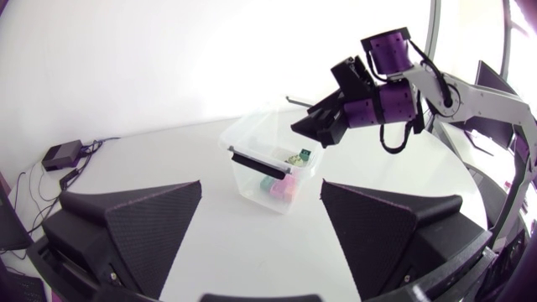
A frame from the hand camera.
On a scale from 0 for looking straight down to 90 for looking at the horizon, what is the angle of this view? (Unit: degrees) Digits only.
50
